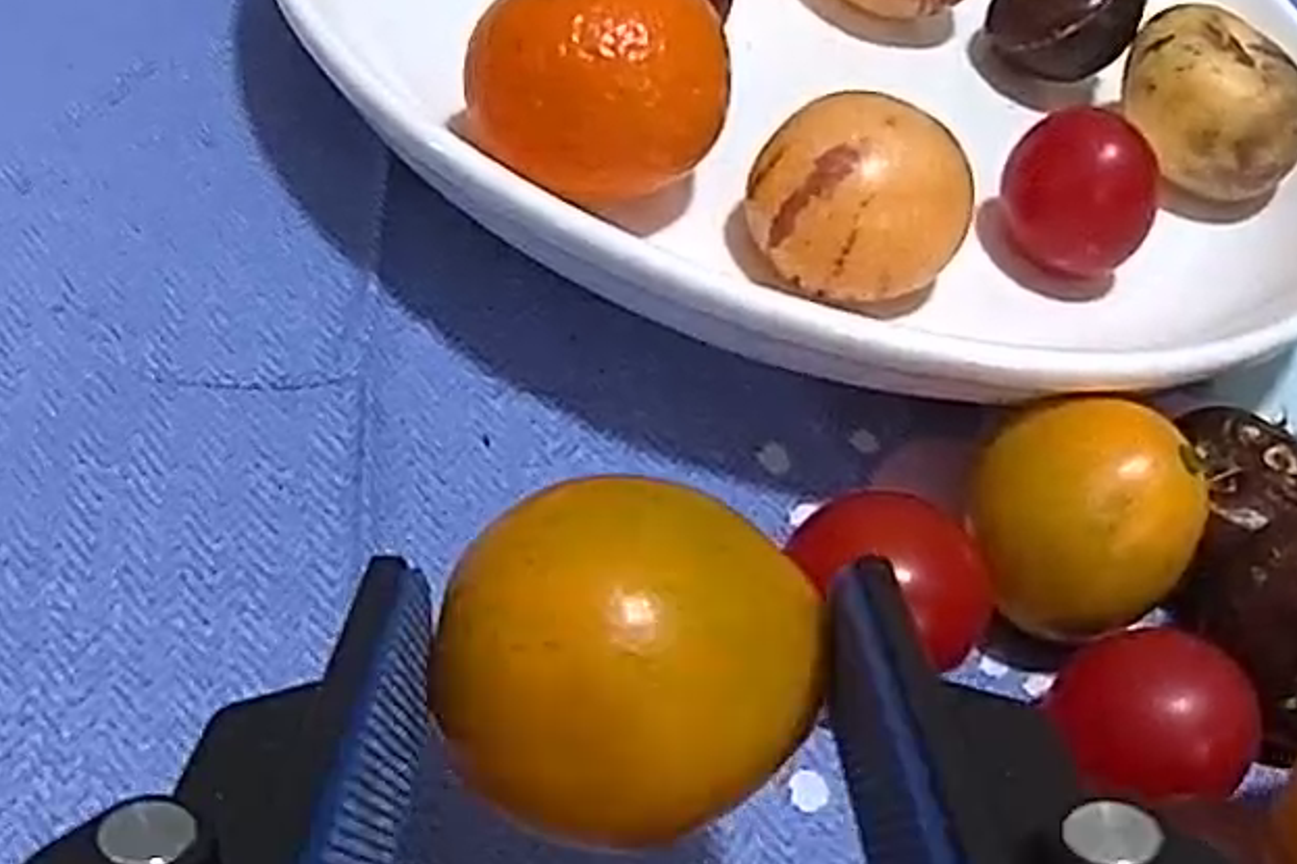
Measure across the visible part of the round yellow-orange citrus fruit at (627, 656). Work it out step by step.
Real span ≈ 3.6 cm
Edges: (619, 848), (636, 478)
Apparent span = √((636 - 619)² + (848 - 478)²) = 370 px
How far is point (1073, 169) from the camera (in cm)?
22.5
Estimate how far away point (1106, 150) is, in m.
0.224
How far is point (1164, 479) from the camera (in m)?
0.175
